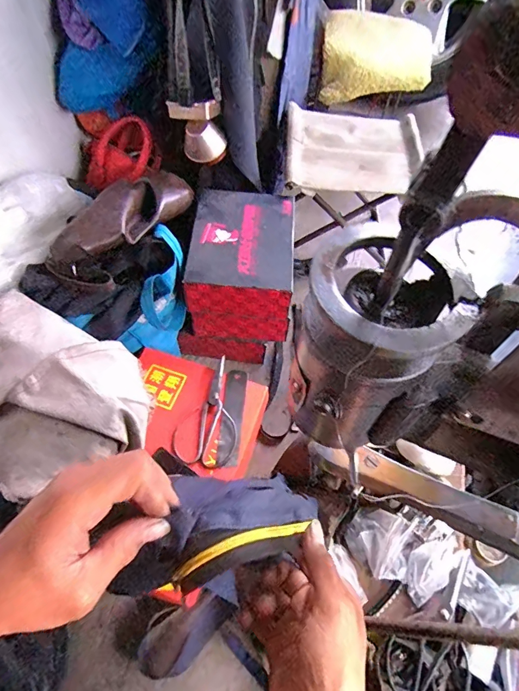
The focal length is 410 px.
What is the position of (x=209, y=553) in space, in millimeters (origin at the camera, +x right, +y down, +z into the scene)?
(-33, 136, 270)

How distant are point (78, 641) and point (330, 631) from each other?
414 millimetres

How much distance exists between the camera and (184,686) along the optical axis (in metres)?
0.536

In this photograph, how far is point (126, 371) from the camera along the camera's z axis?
0.581 metres

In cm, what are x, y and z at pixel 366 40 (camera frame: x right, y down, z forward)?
(20.3, -57.7, 78.3)

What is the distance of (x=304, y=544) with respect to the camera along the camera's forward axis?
1.015 ft

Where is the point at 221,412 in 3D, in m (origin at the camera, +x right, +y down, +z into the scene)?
(-0.055, 0.098, 0.604)

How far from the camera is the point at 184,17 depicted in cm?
51.8

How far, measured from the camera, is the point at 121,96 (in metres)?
0.712

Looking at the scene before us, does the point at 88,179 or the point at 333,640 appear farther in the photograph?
the point at 88,179

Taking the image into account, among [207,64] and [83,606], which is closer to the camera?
[83,606]

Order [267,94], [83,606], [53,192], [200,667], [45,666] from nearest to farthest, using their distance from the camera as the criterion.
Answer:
1. [83,606]
2. [45,666]
3. [200,667]
4. [53,192]
5. [267,94]

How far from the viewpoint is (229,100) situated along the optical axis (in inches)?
24.44

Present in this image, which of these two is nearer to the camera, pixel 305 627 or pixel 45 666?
pixel 305 627

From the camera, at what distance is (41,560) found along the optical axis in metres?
0.227

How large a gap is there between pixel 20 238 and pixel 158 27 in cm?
38.5

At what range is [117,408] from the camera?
512 mm

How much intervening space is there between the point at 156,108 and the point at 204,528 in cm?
70.2

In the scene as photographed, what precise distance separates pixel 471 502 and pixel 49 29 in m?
0.917

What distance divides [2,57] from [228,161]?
39.5 cm

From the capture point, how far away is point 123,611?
54.4 cm

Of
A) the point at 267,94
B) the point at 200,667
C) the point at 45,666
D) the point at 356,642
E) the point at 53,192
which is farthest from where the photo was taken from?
the point at 267,94

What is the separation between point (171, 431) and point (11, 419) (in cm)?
20.2
